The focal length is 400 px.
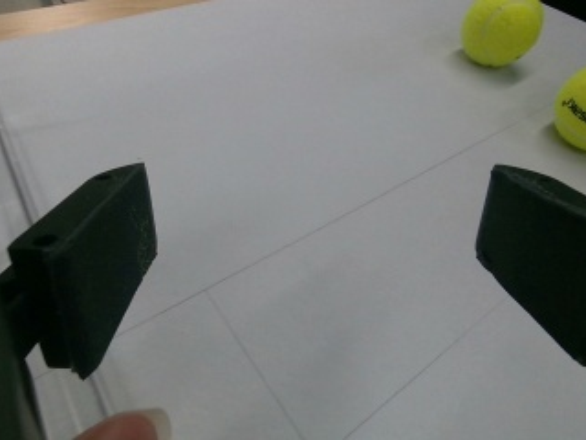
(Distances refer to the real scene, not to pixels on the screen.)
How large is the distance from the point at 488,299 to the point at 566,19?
1.504 ft

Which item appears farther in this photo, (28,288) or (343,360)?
(343,360)

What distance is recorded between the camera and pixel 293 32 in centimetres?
38.7

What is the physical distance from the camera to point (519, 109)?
0.339 m

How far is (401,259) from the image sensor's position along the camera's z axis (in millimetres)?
222

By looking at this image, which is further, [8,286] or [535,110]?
[535,110]

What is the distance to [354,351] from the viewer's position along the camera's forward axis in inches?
7.28

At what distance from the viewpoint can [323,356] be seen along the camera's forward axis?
182 millimetres

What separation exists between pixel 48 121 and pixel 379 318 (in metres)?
0.250

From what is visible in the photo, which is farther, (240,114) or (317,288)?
(240,114)

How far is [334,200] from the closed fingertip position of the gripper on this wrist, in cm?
13.9

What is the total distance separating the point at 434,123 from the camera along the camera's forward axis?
1.021 ft

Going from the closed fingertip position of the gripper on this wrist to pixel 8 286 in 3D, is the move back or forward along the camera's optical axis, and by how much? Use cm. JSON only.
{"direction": "back", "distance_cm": 4.1}

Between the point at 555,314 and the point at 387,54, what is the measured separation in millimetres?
348

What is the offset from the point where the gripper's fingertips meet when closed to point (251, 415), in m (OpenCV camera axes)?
(-0.021, 0.085, 0.055)

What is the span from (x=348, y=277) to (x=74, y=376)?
134 mm

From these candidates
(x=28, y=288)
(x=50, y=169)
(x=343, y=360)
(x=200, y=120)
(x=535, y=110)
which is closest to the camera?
(x=28, y=288)

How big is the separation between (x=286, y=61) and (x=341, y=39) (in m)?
0.075

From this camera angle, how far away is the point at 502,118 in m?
0.327

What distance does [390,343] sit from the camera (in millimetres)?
190

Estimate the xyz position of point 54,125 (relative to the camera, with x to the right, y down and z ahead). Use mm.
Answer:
(-161, -64, 266)

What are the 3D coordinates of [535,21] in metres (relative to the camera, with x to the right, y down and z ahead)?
(0.207, -0.170, 0.337)

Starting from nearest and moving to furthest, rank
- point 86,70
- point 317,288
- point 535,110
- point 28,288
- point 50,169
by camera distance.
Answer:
point 28,288
point 317,288
point 50,169
point 86,70
point 535,110

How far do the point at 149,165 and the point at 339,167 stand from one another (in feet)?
0.403

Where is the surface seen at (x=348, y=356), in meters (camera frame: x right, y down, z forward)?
(0.026, 0.063, 0.183)

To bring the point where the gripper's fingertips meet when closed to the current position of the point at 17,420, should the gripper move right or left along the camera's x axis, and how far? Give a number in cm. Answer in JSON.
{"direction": "left", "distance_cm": 3.4}

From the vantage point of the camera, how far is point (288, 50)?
362 millimetres
